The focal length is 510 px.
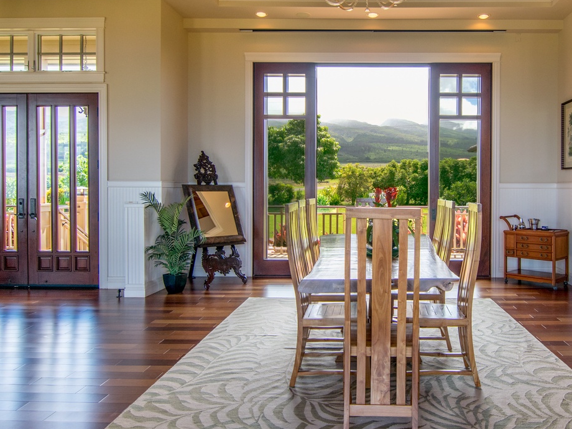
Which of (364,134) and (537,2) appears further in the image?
(364,134)

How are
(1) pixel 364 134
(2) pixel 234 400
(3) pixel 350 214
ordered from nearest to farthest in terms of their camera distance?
(3) pixel 350 214 < (2) pixel 234 400 < (1) pixel 364 134

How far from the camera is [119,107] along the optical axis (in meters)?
5.73

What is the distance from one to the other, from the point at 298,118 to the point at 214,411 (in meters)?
4.32

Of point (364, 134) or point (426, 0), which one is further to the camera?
point (364, 134)

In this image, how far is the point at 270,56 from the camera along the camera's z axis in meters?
6.37

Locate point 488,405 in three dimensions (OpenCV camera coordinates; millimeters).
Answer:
(1036, 975, 2524)

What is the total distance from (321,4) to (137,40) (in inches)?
78.7

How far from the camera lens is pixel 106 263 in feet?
19.3

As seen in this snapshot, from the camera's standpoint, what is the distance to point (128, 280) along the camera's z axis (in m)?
5.70

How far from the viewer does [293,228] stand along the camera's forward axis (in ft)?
9.43

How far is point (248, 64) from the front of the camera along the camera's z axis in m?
6.43

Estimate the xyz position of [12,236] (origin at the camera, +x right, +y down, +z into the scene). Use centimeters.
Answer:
(-288, 22, 609)

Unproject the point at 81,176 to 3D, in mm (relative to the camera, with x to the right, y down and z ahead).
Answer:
(-2131, -418, 5879)

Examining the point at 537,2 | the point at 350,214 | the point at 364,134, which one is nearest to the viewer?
the point at 350,214

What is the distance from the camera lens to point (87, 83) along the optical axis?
5.76 m

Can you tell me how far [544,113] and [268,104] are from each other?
346cm

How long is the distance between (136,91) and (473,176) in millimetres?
4010

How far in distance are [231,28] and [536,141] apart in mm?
4035

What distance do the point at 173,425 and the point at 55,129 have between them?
431cm

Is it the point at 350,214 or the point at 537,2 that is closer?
the point at 350,214

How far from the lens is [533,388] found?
269cm

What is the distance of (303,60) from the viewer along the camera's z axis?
630 centimetres
